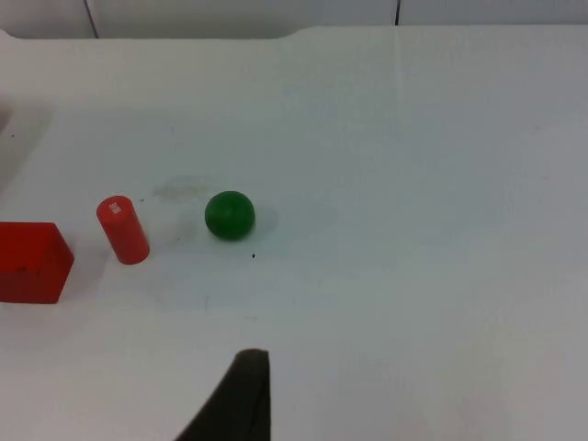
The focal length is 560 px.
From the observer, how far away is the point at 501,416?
387 millimetres

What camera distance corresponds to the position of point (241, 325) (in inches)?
17.41

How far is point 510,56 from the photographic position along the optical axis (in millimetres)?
669

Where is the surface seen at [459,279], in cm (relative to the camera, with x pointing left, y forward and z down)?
(-13.7, 46.2, 3.6)

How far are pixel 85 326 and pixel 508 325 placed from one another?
0.330 metres

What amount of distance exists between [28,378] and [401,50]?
53.9 cm

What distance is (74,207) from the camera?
0.533m

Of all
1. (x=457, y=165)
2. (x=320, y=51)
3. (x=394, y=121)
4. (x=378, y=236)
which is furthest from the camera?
(x=320, y=51)

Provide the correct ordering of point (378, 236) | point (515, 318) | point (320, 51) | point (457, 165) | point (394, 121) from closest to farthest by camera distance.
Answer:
point (515, 318) < point (378, 236) < point (457, 165) < point (394, 121) < point (320, 51)

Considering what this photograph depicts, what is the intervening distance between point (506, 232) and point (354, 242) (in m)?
0.133

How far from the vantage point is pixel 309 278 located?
469mm

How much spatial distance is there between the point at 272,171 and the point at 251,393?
0.471 metres

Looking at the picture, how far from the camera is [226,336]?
1.430 ft

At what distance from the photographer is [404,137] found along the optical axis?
0.582 meters

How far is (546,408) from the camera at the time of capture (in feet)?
1.278

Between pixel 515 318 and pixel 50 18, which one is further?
pixel 50 18

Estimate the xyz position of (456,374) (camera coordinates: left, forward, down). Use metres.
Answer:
(-0.118, 0.409, 0.100)

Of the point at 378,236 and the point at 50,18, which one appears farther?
the point at 50,18

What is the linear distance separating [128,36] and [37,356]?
488 mm

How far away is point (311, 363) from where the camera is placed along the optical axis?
16.45 inches

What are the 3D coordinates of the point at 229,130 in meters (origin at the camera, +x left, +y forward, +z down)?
(0.068, 0.600, -0.114)

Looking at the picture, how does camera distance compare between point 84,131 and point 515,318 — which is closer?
point 515,318

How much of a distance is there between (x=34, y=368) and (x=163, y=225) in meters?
0.161
